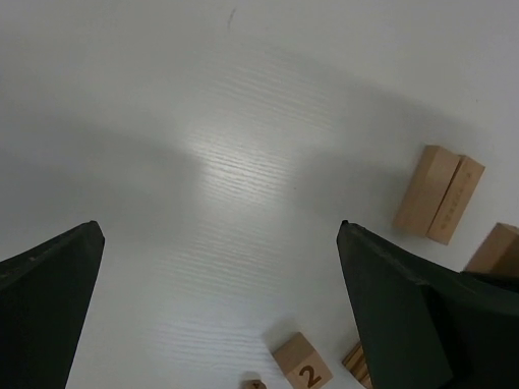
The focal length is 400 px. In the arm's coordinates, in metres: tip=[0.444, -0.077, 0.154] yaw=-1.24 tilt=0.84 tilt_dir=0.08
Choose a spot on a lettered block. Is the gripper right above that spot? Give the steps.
Lettered block: pixel (300, 364)
Where the gripper would land: (171, 195)
Offset right in the image: about 0.092 m
Offset up in the image: about -0.128 m
Image right, in the arm's axes = (cos(yaw), sin(yaw)) = (cos(-1.24), sin(-1.24)) = (0.325, -0.946)
Image up, in the arm's axes = (-sin(yaw), cos(yaw)) = (0.946, 0.325)
Move = offset right * image right + offset up * image up = 0.092 * (0.325, -0.946) + (-0.128) * (0.946, 0.325) = (-0.091, -0.129) m
New position = tip + move = (0.444, -0.077) + (-0.091, -0.129) = (0.353, -0.206) m
Length of the move = sqrt((-0.091)^2 + (-0.129)^2) = 0.158 m
Lined up (within 0.02 m)? 0.158 >= 0.02, so no
